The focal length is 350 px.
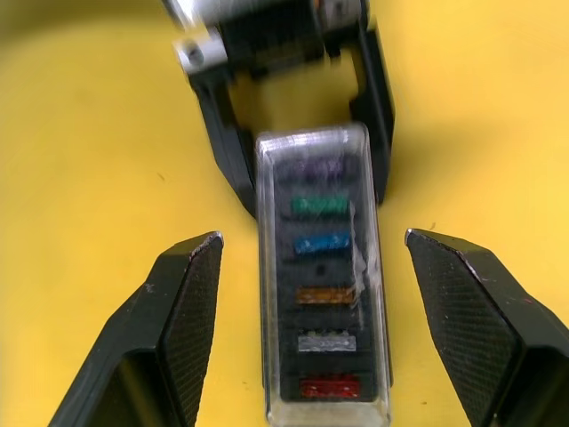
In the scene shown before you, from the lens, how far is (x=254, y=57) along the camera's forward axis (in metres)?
0.139

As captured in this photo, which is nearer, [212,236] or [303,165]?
[212,236]

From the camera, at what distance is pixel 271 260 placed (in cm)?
12.5

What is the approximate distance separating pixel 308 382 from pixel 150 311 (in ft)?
0.242

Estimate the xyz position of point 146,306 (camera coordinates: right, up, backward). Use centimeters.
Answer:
(-2.7, -1.8, -6.5)

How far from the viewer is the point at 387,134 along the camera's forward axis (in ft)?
0.466

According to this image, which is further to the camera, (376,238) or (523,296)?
(376,238)

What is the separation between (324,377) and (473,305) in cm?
6.5

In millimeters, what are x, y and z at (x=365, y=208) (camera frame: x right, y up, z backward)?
(28, 1, -126)

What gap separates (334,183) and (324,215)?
13 mm

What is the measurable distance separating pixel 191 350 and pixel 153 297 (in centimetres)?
1.5

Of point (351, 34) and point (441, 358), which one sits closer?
point (441, 358)

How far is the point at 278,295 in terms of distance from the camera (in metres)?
0.122

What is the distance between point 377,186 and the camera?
14.4cm

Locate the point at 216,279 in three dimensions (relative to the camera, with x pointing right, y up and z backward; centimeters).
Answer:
(-2.1, -2.0, -10.2)

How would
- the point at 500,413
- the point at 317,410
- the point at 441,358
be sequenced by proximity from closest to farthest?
the point at 500,413
the point at 441,358
the point at 317,410

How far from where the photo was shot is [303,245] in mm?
125

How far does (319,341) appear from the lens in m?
0.119

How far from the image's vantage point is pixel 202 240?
0.094 m

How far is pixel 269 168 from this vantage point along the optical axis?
0.134 m

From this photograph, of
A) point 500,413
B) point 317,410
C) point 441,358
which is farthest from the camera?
point 317,410

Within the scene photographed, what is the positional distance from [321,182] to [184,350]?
80mm

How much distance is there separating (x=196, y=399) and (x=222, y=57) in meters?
0.119
